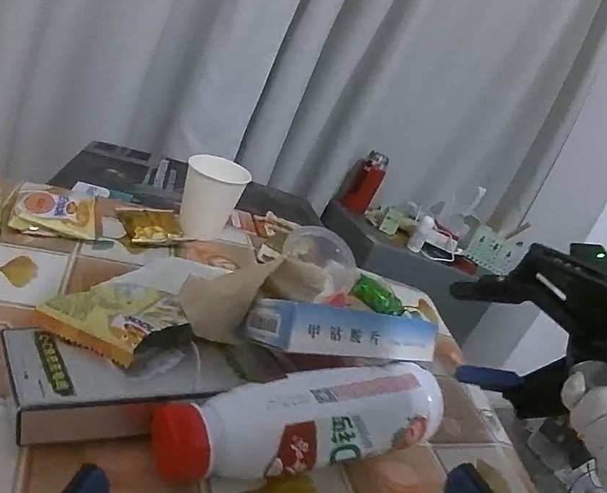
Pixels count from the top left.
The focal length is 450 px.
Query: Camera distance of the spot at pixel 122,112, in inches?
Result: 40.0
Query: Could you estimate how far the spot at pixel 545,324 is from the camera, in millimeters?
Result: 1397
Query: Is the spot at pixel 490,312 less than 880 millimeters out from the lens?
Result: No.
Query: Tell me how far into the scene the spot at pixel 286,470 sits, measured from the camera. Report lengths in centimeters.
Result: 22.0
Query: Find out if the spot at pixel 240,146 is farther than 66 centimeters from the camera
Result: Yes.
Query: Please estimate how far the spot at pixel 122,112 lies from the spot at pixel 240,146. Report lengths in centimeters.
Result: 31.1
